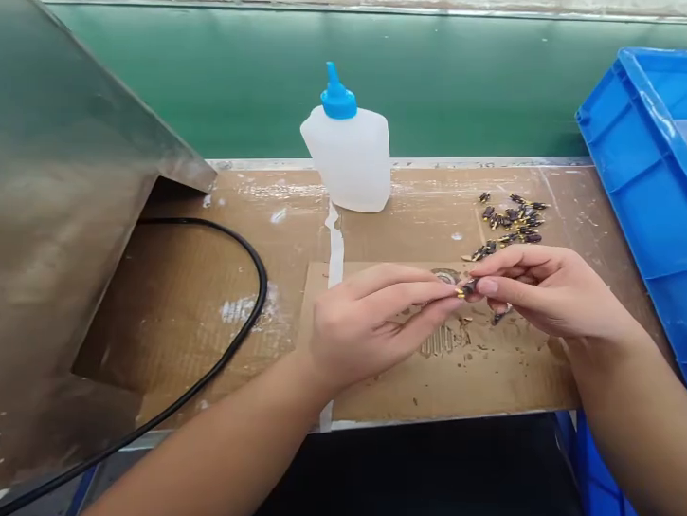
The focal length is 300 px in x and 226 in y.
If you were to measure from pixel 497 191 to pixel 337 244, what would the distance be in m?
0.241

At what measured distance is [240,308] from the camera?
36.1 centimetres

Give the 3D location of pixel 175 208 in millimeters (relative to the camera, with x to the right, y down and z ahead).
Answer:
(-205, -84, 441)

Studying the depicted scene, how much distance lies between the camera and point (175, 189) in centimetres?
45.7

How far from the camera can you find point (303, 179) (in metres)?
0.438

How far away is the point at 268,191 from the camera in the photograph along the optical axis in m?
0.433

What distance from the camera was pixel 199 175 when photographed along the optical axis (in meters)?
0.431

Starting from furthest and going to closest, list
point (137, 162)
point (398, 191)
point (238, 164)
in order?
1. point (238, 164)
2. point (398, 191)
3. point (137, 162)

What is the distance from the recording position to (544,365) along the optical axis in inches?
10.55

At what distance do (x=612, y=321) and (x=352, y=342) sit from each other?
0.190m

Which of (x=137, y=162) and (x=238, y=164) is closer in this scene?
(x=137, y=162)

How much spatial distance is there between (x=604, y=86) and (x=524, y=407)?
0.550 meters

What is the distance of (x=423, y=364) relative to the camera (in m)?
0.291

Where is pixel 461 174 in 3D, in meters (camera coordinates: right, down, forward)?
(0.171, -0.163, 0.403)

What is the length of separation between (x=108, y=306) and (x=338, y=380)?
0.308m

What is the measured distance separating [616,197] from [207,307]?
53.8 centimetres

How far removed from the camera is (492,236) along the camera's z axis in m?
0.346

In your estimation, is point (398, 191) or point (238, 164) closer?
point (398, 191)

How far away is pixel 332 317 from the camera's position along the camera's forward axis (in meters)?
0.194

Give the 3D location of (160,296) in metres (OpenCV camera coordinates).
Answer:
(-0.193, 0.055, 0.389)

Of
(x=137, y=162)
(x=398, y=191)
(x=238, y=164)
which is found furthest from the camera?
(x=238, y=164)

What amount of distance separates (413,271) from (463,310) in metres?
0.132
